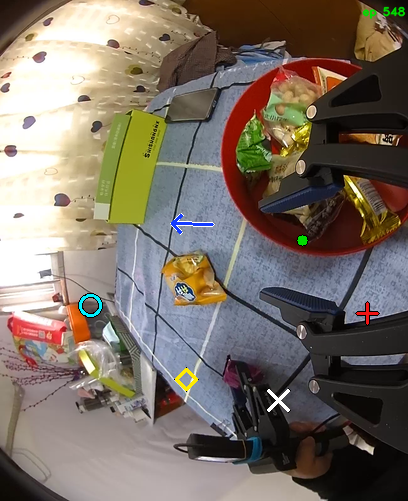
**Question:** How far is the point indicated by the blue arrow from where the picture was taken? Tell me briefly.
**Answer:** The depth is 0.367 m.

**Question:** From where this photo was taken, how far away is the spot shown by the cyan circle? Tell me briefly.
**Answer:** I'd estimate 0.781 m.

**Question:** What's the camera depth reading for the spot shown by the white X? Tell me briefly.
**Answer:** Estimated at 0.221 m.

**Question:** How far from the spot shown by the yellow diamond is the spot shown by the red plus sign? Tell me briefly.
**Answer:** I get 0.398 m.

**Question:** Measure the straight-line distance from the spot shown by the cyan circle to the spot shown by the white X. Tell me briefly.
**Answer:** 0.902 m or so.

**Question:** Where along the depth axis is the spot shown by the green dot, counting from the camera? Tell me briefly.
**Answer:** Somewhere near 0.178 m.

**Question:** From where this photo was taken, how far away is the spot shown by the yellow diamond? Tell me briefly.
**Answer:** Approximately 0.378 m.

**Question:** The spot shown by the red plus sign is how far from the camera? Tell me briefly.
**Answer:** That's 0.148 m.

